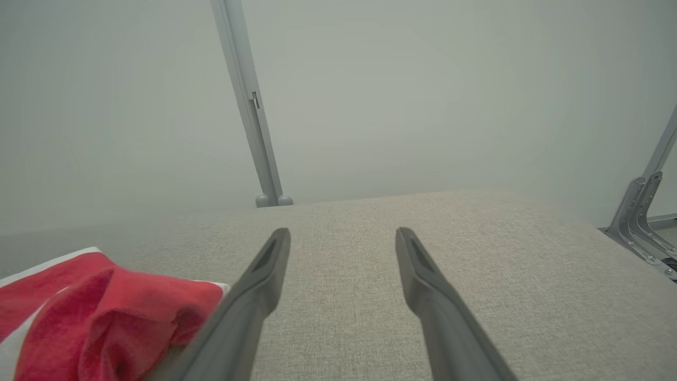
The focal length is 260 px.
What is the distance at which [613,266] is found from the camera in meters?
0.24

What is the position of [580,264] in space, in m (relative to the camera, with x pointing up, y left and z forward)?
(-0.052, -0.237, 0.247)

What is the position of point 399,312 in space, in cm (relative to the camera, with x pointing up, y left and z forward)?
(-8.3, -5.0, 21.1)

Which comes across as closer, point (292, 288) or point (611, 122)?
point (292, 288)

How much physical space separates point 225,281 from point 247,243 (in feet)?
0.22

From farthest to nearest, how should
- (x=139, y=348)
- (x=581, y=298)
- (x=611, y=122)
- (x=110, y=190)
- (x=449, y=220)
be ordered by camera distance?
1. (x=110, y=190)
2. (x=611, y=122)
3. (x=449, y=220)
4. (x=581, y=298)
5. (x=139, y=348)

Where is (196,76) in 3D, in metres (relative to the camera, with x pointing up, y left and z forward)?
(0.301, 0.318, 0.579)

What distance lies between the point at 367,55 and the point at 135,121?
22.51 inches

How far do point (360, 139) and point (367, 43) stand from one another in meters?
0.20

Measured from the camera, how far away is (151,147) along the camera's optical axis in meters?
0.66

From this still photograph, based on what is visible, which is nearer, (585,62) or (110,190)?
(585,62)

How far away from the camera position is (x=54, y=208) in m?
0.73

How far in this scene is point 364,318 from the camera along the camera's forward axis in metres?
0.21

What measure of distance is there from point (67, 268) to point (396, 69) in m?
0.62

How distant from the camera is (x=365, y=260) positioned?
0.27 metres

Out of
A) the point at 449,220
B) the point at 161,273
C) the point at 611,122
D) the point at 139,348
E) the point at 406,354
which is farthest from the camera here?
the point at 611,122

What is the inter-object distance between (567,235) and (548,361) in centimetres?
18.4

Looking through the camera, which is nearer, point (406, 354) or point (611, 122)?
point (406, 354)

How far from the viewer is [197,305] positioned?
169 mm

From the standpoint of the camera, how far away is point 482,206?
1.169 ft

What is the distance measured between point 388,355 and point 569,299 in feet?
0.54

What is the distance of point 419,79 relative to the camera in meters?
0.57

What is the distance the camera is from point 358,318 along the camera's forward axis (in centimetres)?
20.9
